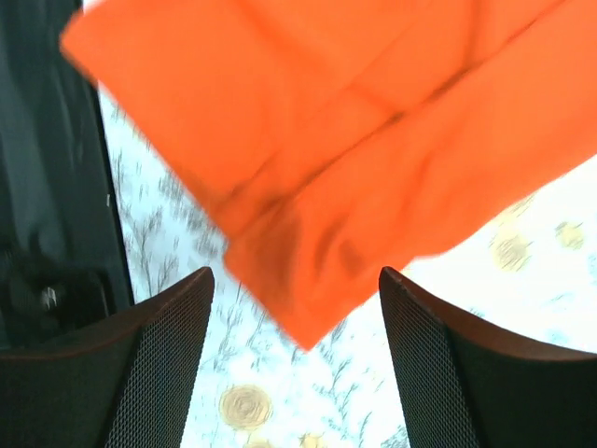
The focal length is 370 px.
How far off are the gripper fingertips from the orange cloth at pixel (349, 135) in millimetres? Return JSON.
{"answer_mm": 102}

